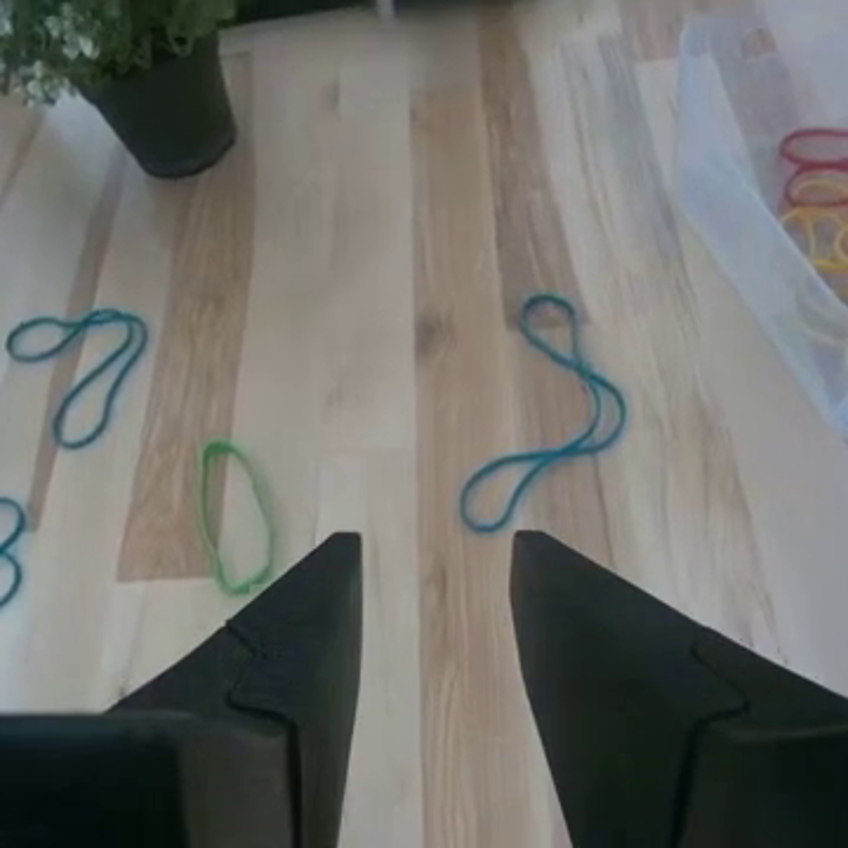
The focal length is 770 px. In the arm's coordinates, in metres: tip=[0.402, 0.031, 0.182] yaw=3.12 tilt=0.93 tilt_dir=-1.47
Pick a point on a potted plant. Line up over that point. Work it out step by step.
Potted plant: pixel (123, 50)
Going straight down, the gripper lands at: (483, 767)
Error right in the picture ~ -0.142 m
Error up in the picture ~ 0.300 m
Picture right, in the arm's axes = (cos(yaw), sin(yaw)) = (cos(3.12), sin(3.12)) = (-1.000, 0.022)
Picture up, in the arm's axes = (-sin(yaw), cos(yaw)) = (-0.022, -1.000)
Move = error right * picture right + error up * picture up = -0.142 * (-1.000, 0.022) + 0.300 * (-0.022, -1.000) = (0.135, -0.303) m
Target = tip + move = (0.402, 0.031) + (0.135, -0.303) = (0.537, -0.272) m
Length of the move = sqrt(0.135**2 + (-0.303)**2) = 0.332 m
Lined up already (within 0.02 m)? 0.332 >= 0.02, so no
